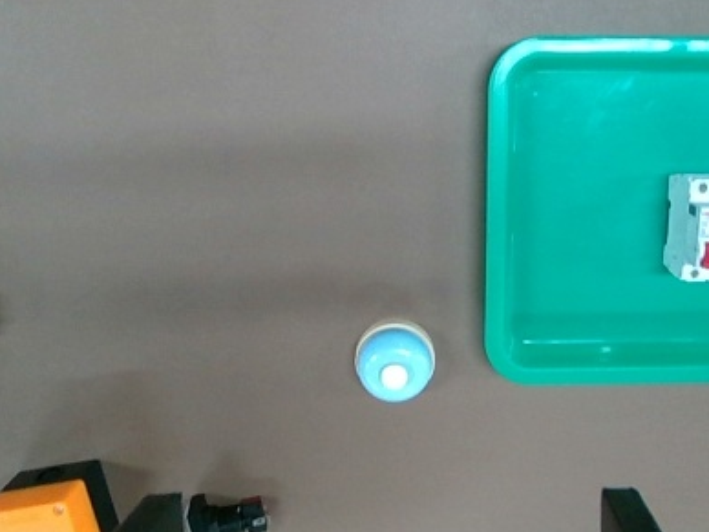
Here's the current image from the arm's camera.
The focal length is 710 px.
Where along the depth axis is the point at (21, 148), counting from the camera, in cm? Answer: 56.0
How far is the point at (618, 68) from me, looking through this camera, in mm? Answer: 500
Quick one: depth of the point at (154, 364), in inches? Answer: 23.6
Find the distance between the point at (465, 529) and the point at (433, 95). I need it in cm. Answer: 37.2
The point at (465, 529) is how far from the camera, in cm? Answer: 61.7
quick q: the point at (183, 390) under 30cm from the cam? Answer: no
